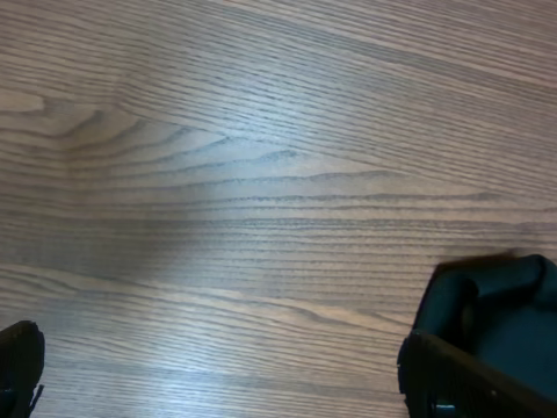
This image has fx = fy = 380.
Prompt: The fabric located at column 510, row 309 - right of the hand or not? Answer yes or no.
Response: yes

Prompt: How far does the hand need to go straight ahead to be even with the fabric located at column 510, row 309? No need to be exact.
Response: 0.16 m

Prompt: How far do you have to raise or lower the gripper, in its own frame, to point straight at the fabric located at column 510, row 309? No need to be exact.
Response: down: 0.13 m

